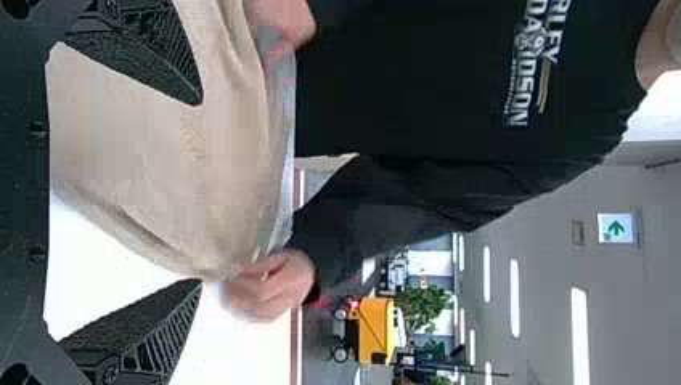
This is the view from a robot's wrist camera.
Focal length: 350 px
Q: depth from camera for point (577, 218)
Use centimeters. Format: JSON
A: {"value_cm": 368.2}
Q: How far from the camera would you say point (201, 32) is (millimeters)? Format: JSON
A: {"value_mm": 366}
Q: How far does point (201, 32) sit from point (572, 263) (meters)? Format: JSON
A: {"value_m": 4.496}
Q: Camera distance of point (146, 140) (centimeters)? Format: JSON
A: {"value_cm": 30.2}
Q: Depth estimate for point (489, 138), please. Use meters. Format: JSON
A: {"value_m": 0.609}
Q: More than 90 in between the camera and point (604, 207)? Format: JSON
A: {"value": true}
